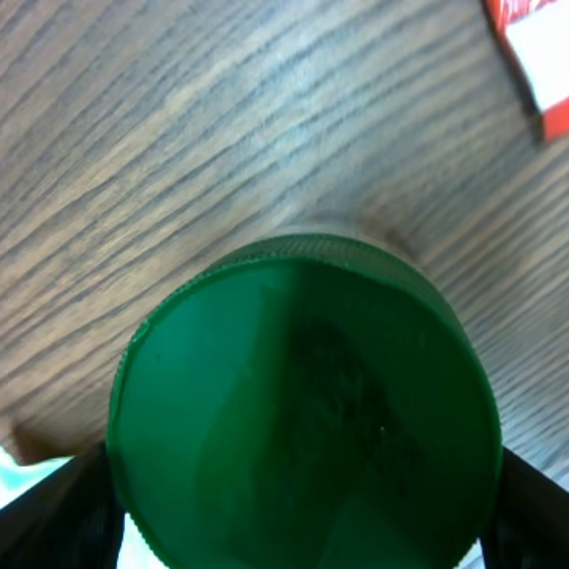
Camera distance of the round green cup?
It's roughly 8.3 cm from the lens.
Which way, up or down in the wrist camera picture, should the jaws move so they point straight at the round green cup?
Direction: up.
